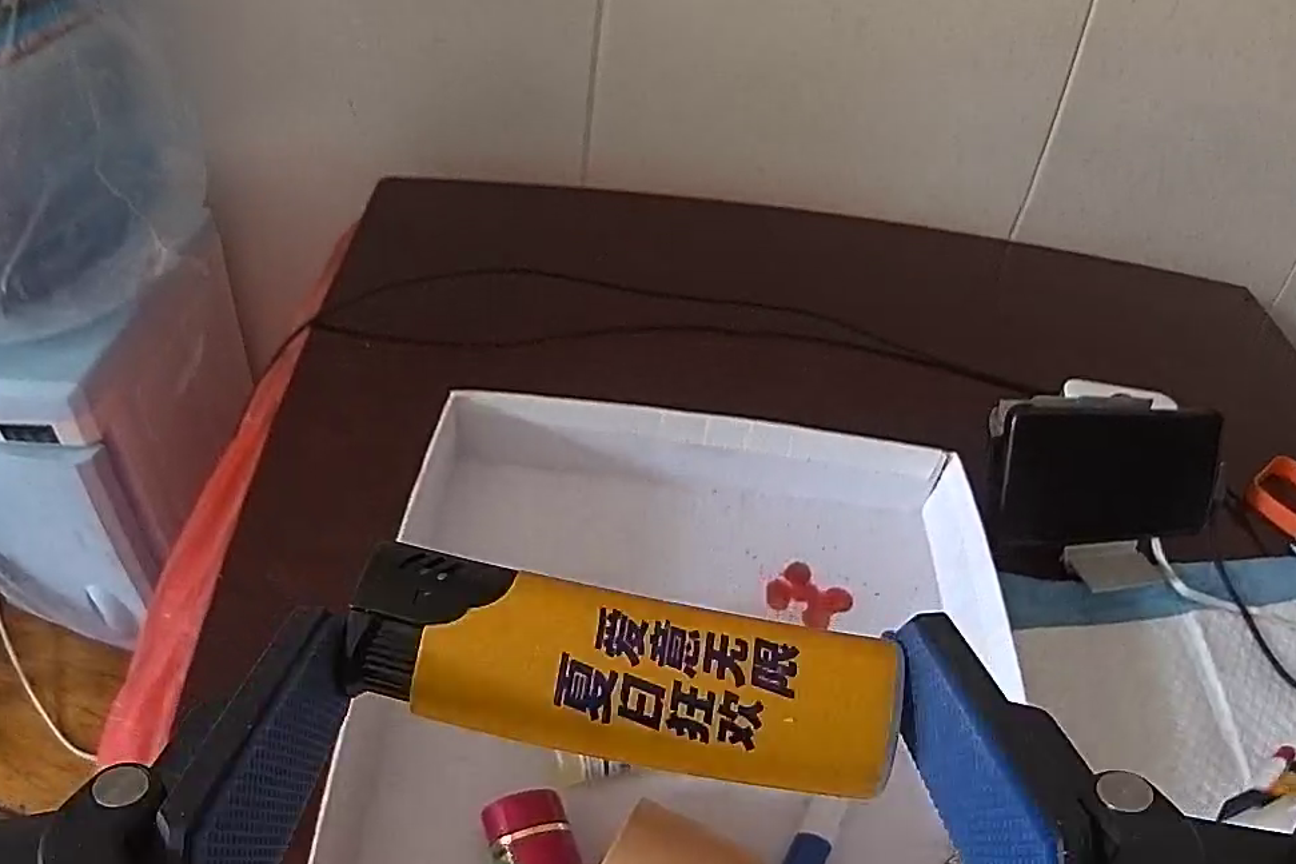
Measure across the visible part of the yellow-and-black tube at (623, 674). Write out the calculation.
Actual span ≈ 2.1 cm
Edges: (607, 757), (639, 597)
Apparent span = sqrt((639 - 607)^2 + (757 - 597)^2) = 163 px
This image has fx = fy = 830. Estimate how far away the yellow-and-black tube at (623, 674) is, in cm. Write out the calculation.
Distance from the camera = focal length * actual span / apparent span = 830 * 2.1 / 163 = 10.7 cm
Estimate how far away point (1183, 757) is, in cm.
30.1
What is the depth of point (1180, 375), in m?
0.53
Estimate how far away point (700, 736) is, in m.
0.10
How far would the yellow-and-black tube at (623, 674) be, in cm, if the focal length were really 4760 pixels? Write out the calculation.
Distance from the camera = focal length * actual span / apparent span = 4760 * 2.1 / 163 = 61.3 cm
